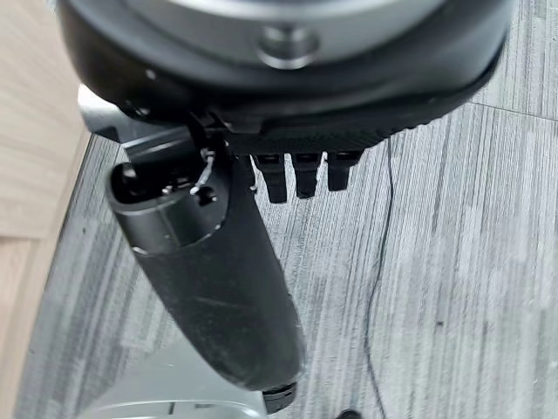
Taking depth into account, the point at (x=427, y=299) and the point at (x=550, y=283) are 26.6 cm apart.
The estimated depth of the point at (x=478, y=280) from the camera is 56.1 cm.
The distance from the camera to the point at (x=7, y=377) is 50.6 cm.
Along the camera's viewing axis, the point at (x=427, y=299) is 55.9 cm out.
